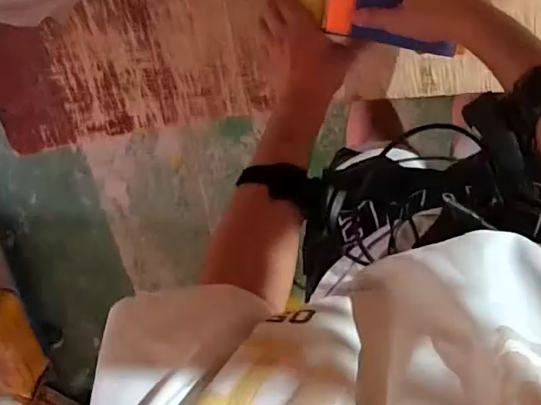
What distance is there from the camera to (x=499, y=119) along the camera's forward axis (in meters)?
0.382

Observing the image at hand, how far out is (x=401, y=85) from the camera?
65.2 cm

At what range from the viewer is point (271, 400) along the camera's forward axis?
0.287 meters

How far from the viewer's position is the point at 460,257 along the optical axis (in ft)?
1.080

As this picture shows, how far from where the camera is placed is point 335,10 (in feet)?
1.716

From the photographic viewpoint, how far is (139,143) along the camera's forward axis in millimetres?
1552
